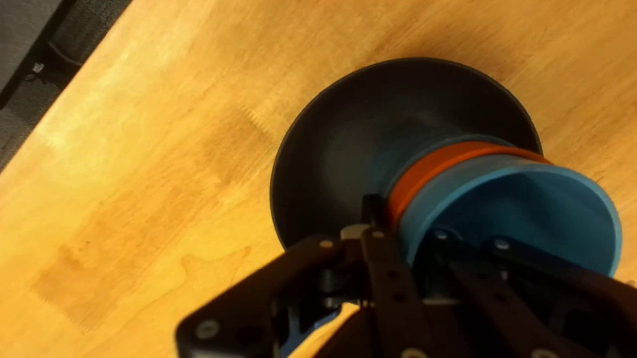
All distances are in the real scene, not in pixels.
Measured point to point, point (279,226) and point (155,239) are 5 inches apart.
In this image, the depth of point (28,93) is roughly 38 inches.
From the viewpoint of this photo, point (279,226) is 10 inches away.
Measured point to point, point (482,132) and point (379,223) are 5 inches apart.
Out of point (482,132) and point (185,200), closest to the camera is point (482,132).
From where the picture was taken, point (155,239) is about 13 inches away.
